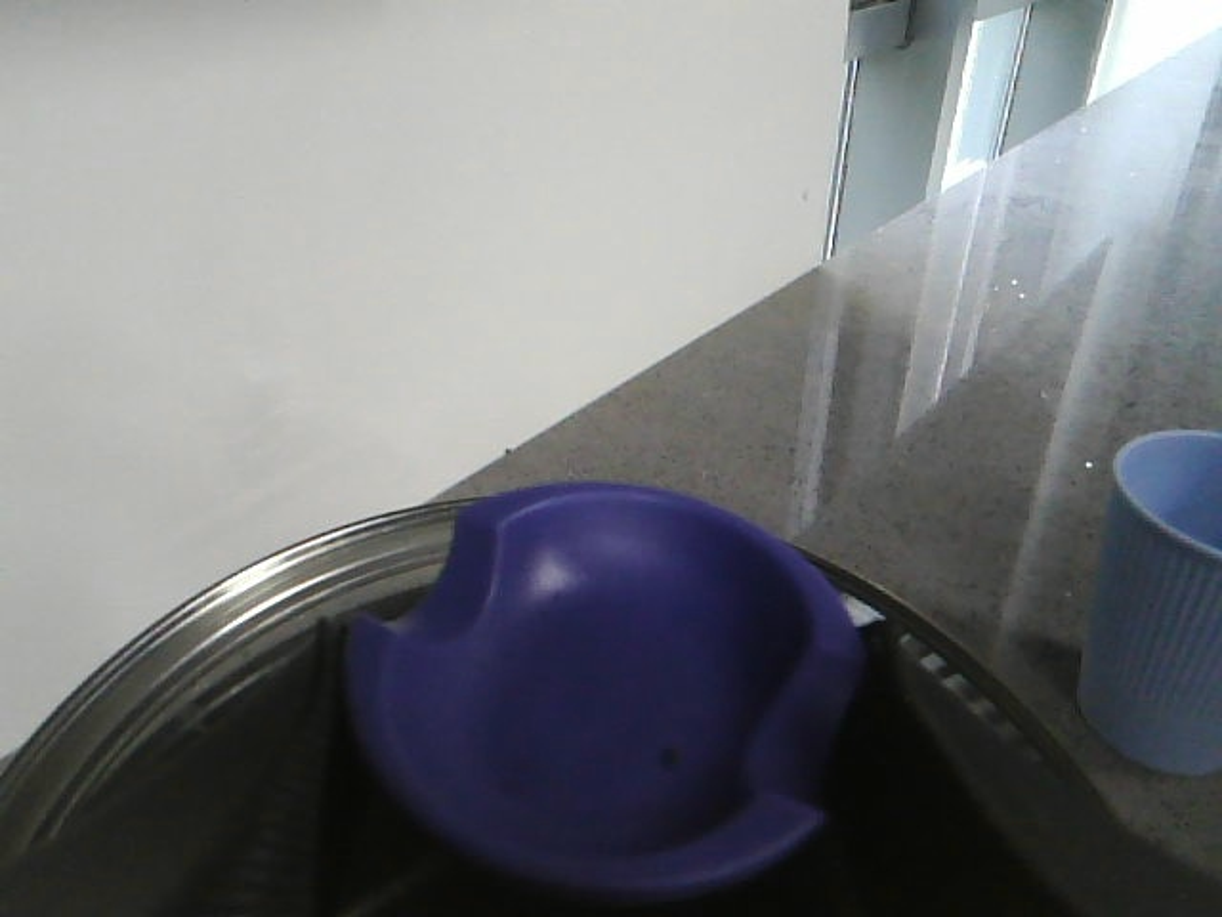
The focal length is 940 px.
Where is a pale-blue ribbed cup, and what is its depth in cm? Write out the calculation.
Position in the image: (1152, 660)
Endpoints: (1150, 434), (1150, 765)
Span in pixels = 765 - 434 = 331 px
Actual span ≈ 12.2 cm
Depth = focal length × actual span / span in pixels = 940 × 12.2 / 331 = 34.6 cm
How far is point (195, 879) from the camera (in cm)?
6.2
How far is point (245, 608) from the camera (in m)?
0.179
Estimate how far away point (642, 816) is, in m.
0.102
